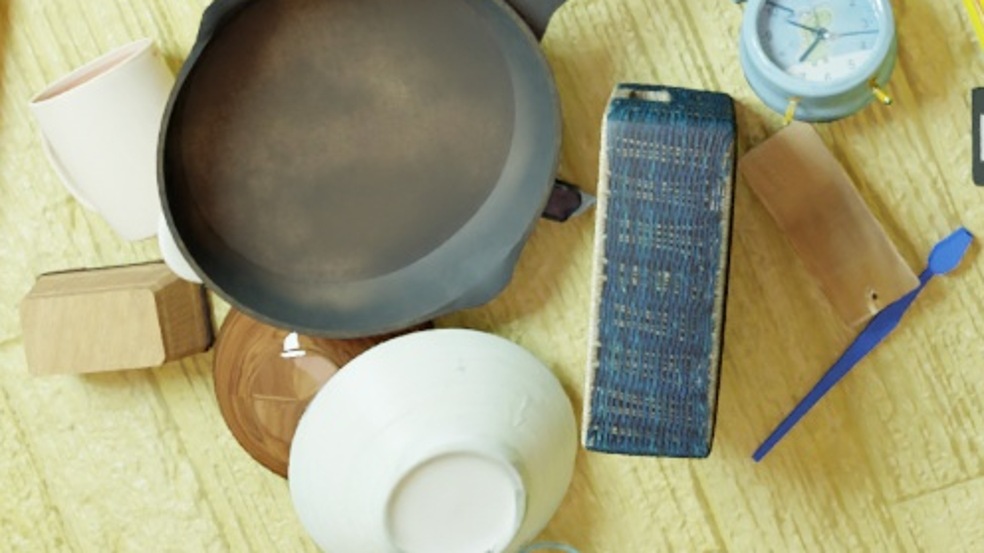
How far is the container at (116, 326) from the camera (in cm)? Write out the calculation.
Edges: (20, 326), (211, 308)
True size across the view ≈ 11.9 cm
Size in the image = sqrt((211 - 20)^2 + (326 - 308)^2) = 192 px
Focal length ≈ 1820 px
Distance = focal length * true size / size in the image = 1820 * 11.9 / 192 = 112.8 cm
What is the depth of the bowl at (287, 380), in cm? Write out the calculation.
Edges: (385, 335), (274, 475)
True size across the view ≈ 10.8 cm
Size in the image = sqrt((385 - 274)^2 + (475 - 335)^2) = 179 px
Distance = focal length * true size / size in the image = 1820 * 10.8 / 179 = 109.8 cm
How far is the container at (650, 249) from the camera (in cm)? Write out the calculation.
Edges: (671, 85), (645, 457)
True size across the view ≈ 20.8 cm
Size in the image = sqrt((671 - 645)^2 + (457 - 85)^2) = 373 px
Distance = focal length * true size / size in the image = 1820 * 20.8 / 373 = 101.5 cm
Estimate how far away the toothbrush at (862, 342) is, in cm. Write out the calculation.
Edges: (964, 228), (761, 461)
True size across the view ≈ 18.1 cm
Size in the image = sqrt((964 - 761)^2 + (461 - 228)^2) = 309 px
Distance = focal length * true size / size in the image = 1820 * 18.1 / 309 = 106.6 cm
